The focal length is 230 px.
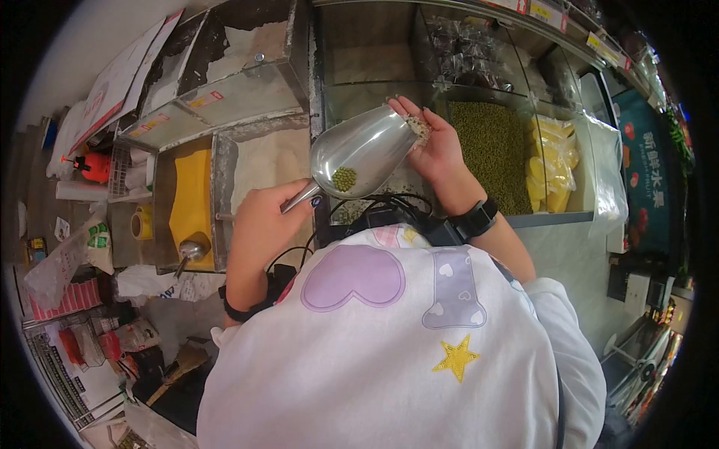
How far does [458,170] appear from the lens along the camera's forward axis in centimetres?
26.7

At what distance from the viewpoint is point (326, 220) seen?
1.568 feet

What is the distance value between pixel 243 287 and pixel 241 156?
21.57 inches

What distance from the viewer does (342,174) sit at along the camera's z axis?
0.303 m

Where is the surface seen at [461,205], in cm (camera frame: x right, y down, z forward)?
(14.2, -2.6, 27.0)

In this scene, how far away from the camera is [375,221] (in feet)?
1.092

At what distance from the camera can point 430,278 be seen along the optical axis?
0.556 ft

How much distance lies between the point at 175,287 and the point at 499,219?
64.48 inches

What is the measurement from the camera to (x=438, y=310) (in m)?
0.153

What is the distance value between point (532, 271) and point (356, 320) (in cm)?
26.6

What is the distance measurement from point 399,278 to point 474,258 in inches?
2.68

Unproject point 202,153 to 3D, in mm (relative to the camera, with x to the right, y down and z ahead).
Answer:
(-513, -251, 655)

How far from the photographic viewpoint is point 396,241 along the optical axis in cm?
23.8

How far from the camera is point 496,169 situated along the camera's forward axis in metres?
0.536

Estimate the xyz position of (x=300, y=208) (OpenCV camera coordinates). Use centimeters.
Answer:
(-5.5, -1.9, 25.1)

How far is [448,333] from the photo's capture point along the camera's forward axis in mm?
136

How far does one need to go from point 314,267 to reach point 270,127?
0.534 meters

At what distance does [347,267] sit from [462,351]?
0.111 m
